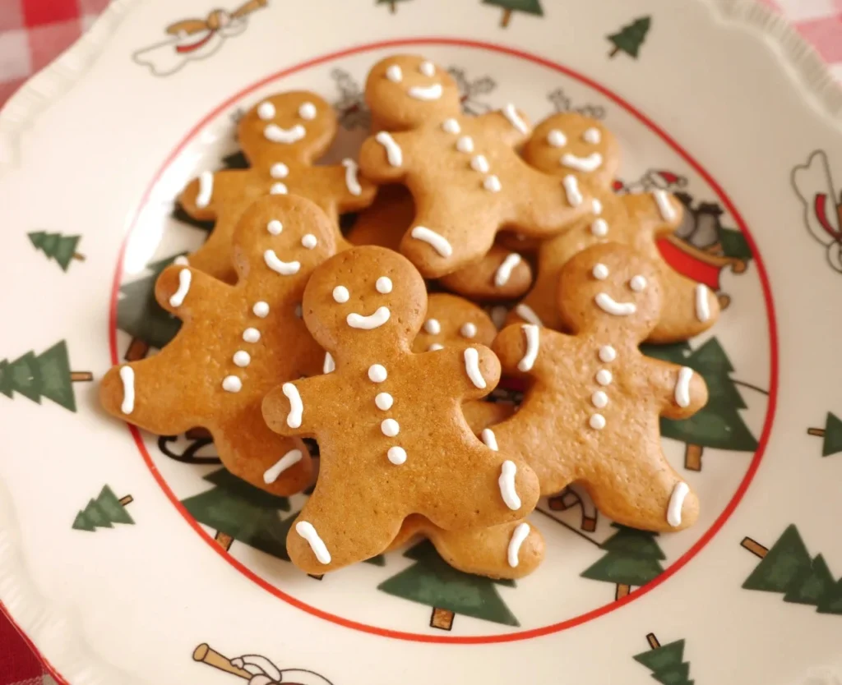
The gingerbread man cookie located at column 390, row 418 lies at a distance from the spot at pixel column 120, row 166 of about 11.4 centimeters.
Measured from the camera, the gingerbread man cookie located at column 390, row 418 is 28.7 centimeters away.
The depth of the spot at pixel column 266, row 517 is 30.3 centimeters.
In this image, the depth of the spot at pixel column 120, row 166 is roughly 33.3 centimeters.
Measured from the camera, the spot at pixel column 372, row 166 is 31.9 centimeters away.
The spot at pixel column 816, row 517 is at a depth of 30.0 centimeters.
